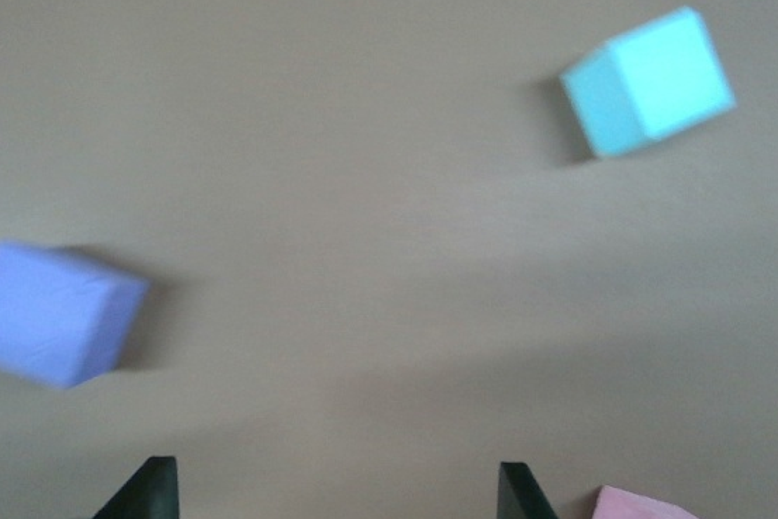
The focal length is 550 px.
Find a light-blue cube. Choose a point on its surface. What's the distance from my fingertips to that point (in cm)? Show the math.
Where the fingertips would meet: at (338, 489), depth ≈ 16.4 cm
Light-blue cube: at (654, 80), depth ≈ 30.4 cm
Ahead = object depth - fingertip depth = 30.4 - 16.4 = 14.0 cm
Right of the fingertips ≈ 16.9 cm
Down from the fingertips ≈ -17.6 cm
Total distance = √(ahead² + right² + down²) = √(14.0² + 16.9² + (-17.6)²) = 28.1 cm
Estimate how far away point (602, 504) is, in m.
0.367
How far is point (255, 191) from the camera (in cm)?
34.9
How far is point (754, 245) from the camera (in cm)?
39.4
